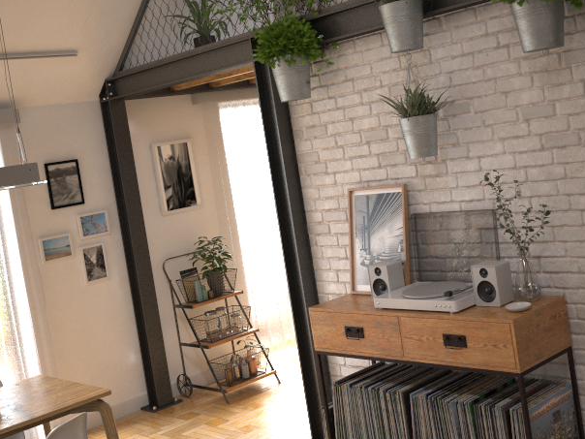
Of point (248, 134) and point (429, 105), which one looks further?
point (248, 134)

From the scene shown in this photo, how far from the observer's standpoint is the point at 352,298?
4.62 metres

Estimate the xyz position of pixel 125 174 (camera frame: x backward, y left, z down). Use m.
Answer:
(-6.42, 1.25, -0.33)

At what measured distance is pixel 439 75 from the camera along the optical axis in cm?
424

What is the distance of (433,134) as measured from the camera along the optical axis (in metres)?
4.11

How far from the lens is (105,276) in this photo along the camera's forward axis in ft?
21.2

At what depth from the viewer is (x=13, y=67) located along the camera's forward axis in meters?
5.73

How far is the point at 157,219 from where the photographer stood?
268 inches

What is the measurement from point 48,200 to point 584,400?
3927mm

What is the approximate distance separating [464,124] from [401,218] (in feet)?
2.05

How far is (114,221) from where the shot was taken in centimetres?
655

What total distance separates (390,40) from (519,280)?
128cm

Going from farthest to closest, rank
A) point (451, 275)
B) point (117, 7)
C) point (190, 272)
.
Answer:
point (190, 272), point (117, 7), point (451, 275)

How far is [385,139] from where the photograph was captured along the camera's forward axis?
4.57 m

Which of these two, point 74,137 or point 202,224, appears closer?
point 74,137

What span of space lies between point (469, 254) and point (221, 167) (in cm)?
335

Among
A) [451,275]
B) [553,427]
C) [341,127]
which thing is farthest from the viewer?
[341,127]

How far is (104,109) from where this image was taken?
21.2 ft

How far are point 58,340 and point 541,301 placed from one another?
368 centimetres

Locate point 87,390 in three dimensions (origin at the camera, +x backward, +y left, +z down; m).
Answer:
(-4.43, 1.04, 0.86)

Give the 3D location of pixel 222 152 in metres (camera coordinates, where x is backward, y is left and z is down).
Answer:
(-7.22, 0.59, -0.56)

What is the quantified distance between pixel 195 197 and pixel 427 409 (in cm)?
343

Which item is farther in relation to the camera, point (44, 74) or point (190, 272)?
point (190, 272)
